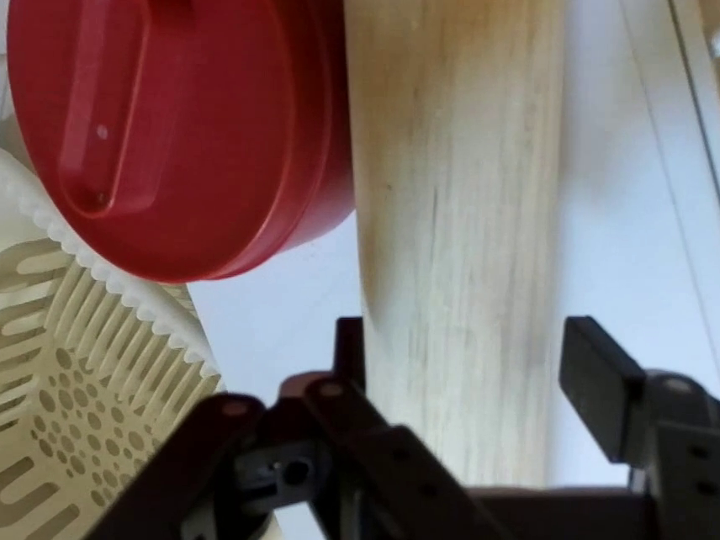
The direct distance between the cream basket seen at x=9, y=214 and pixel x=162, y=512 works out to 0.484 metres.
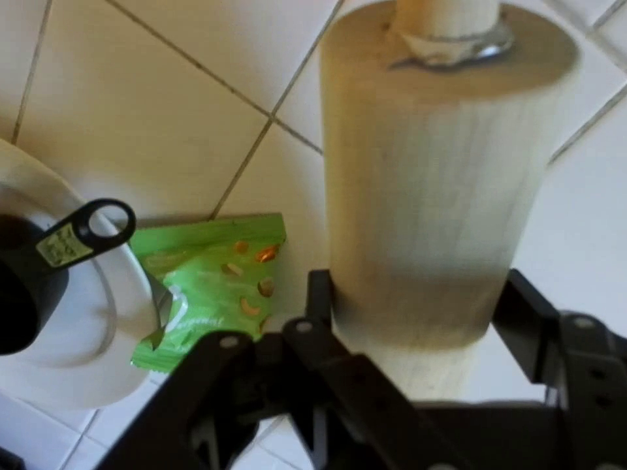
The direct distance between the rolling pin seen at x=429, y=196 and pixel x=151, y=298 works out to 0.208 metres.
